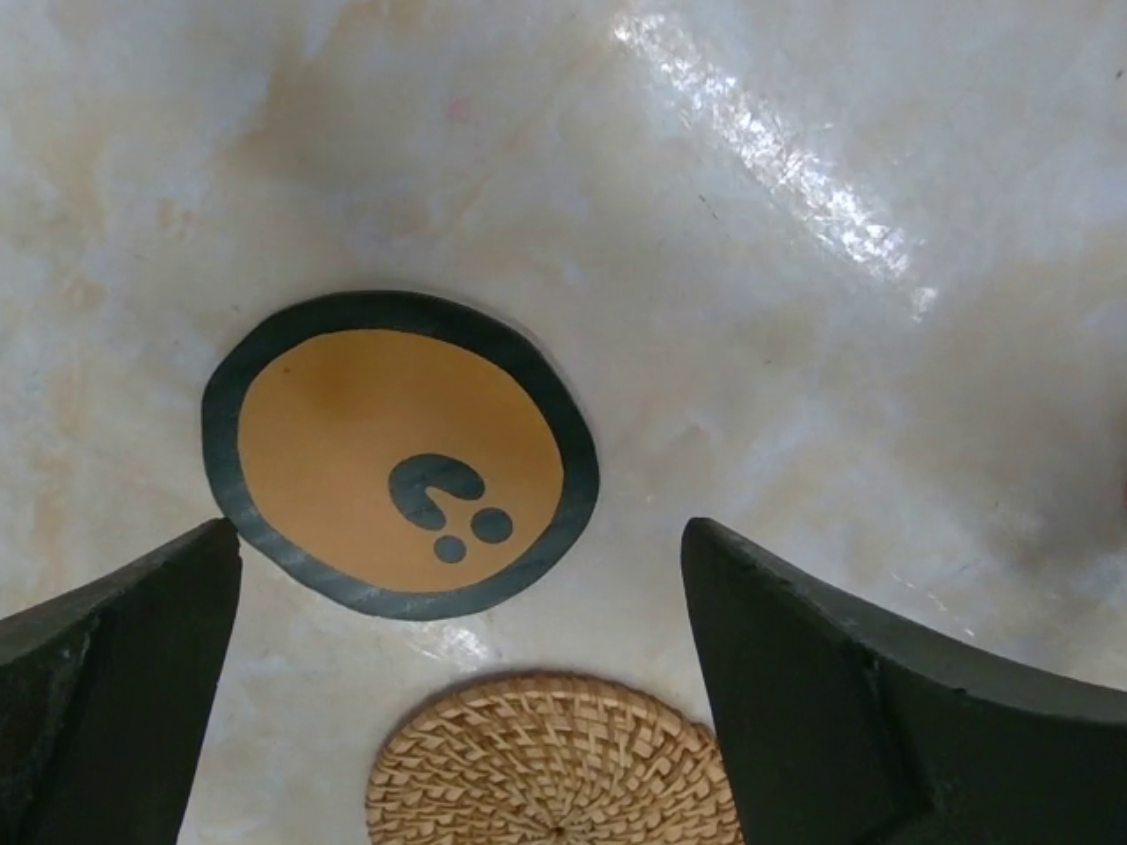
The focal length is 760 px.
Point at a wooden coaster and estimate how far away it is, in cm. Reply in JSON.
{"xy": [400, 448], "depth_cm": 17.5}
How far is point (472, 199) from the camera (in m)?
0.154
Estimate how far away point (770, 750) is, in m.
0.106
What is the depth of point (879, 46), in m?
0.136
